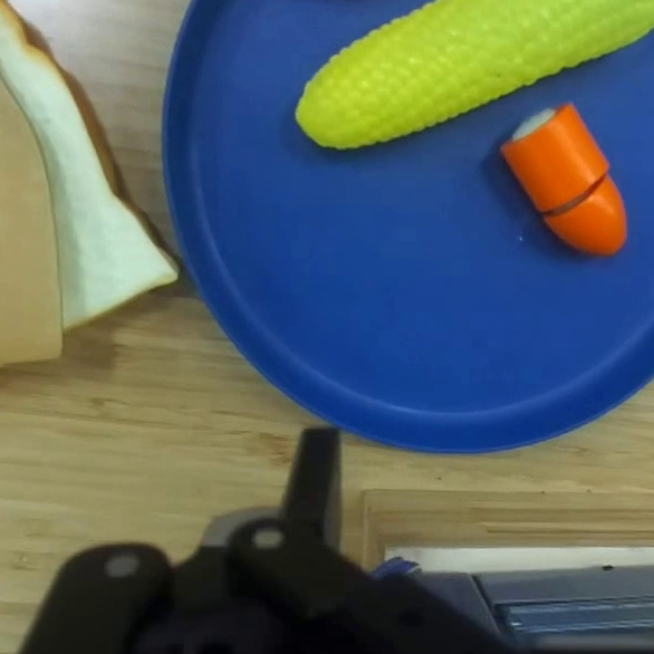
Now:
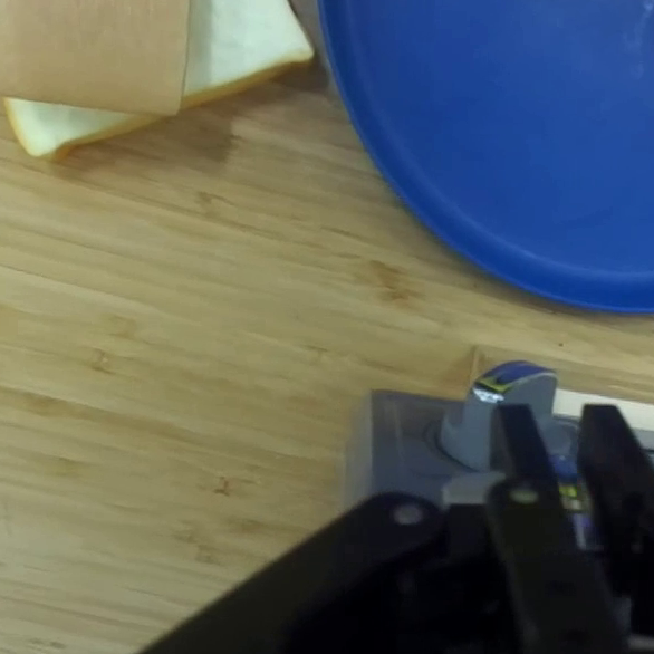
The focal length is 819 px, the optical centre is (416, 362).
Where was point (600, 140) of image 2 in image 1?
[446, 301]
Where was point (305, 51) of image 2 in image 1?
[169, 274]
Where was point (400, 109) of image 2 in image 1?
[264, 302]
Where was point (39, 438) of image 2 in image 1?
out of view
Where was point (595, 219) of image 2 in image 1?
[452, 368]
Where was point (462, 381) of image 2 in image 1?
[356, 523]
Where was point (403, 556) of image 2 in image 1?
on the gripper
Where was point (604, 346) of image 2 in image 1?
[477, 473]
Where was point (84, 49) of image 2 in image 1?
out of view
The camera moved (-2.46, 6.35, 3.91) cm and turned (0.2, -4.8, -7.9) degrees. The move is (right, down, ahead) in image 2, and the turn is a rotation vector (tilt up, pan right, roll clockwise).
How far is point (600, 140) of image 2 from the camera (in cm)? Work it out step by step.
Match in image 1: (446, 301)
Lens distortion: small
With the camera's turn undone = (446, 301) rotated by (-0.2, 4.8, 7.9) degrees = (523, 313)
Shift in y = 313 − 140 = 173 px
Pixels from centre = 313 − 362 = -49 px
Depth = (focal length × move down − pixels from centre × move ahead) / shift = (819 × 6.35 − (-49) × 3.91) / 173 = (5200.65 − (-191.59)) / 173 = 5392.24 / 173 = 31.2 cm
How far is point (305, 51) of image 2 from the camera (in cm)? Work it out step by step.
Match in image 1: (169, 274)
Lens distortion: small
With the camera's turn undone = (169, 274) rotated by (-0.2, 4.8, 7.9) degrees = (256, 251)
Shift in y = 251 − 51 = 200 px
Pixels from centre = 251 − 362 = -111 px
Depth = (focal length × move down − pixels from centre × move ahead) / shift = (819 × 6.35 − (-111) × 3.91) / 200 = (5200.65 − (-434.01)) / 200 = 5634.66 / 200 = 28.2 cm
